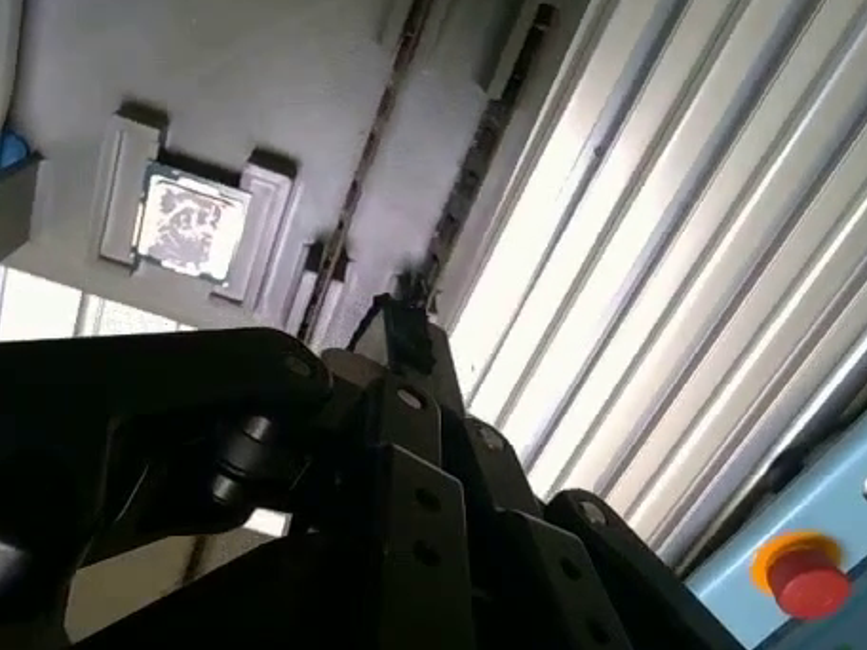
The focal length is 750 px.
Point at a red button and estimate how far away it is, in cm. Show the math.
Pixel: (809, 584)
Edge pixels: (782, 557), (833, 613)
Apparent size = √((833 - 782)² + (613 - 557)²) = 76 px
Physical size ≈ 3.1 cm
Distance = focal length × physical size / apparent size = 750 × 3.1 / 76 = 30.6 cm
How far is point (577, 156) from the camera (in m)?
0.27
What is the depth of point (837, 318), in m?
0.30
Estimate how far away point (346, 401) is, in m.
0.12
